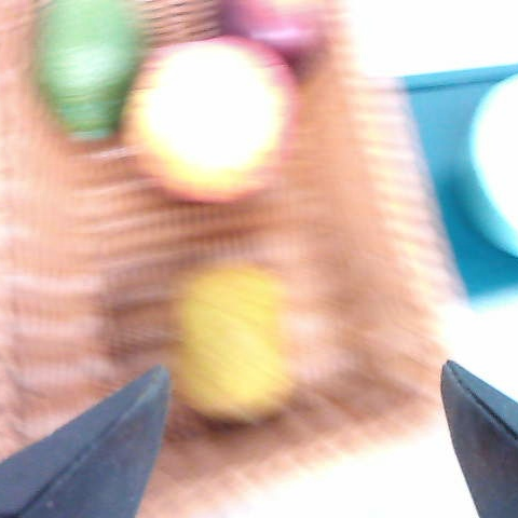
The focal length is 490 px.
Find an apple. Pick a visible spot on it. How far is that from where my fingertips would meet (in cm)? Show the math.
Where the fingertips would meet: pixel (311, 377), depth ≈ 12.3 cm
Apple: pixel (210, 101), depth ≈ 23.1 cm
Forward = object depth − fingertip depth = 23.1 − 12.3 = 10.8 cm
Right of the fingertips ≈ -4.6 cm
Down from the fingertips ≈ -10.4 cm
Total distance = √(forward² + right² + down²) = √(10.8² + (-4.6)² + (-10.4)²) = 15.7 cm
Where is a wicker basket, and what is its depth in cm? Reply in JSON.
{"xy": [81, 243], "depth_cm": 26.5}
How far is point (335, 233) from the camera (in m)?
0.27
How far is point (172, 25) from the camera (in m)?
0.29
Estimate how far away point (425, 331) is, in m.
0.23
